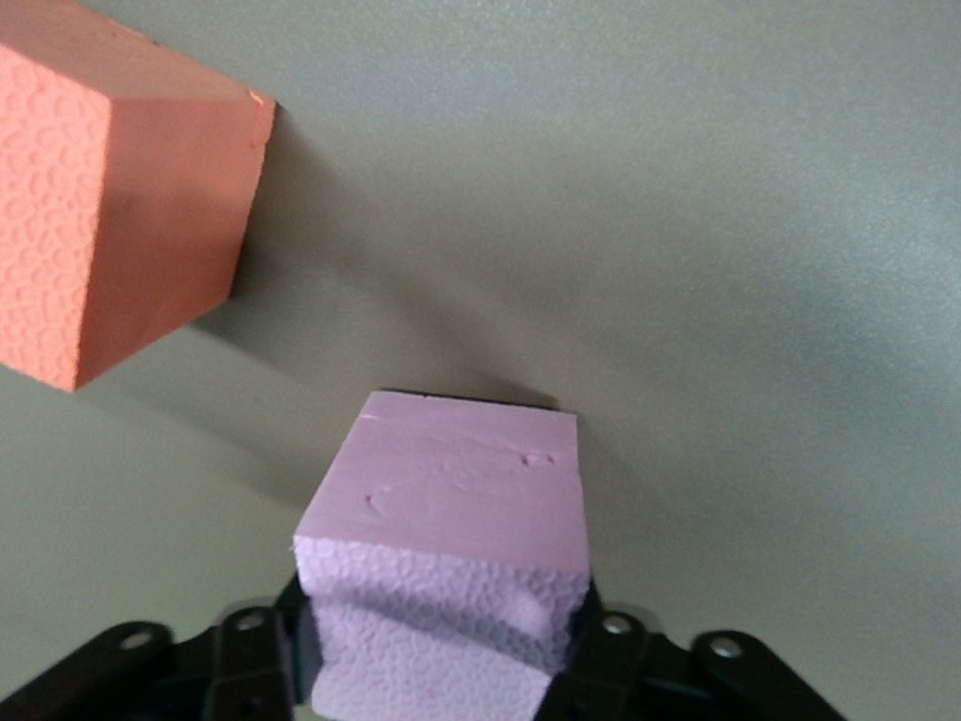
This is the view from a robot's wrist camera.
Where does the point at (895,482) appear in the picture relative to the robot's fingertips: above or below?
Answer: Above.
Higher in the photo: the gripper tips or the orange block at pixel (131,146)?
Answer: The orange block at pixel (131,146).
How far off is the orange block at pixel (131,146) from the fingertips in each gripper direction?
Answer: 0.051m left, 0.106m up and 0.056m back.
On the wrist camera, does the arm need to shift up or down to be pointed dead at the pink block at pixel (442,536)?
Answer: Up.
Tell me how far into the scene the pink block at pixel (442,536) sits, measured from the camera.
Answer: About 0.121m.
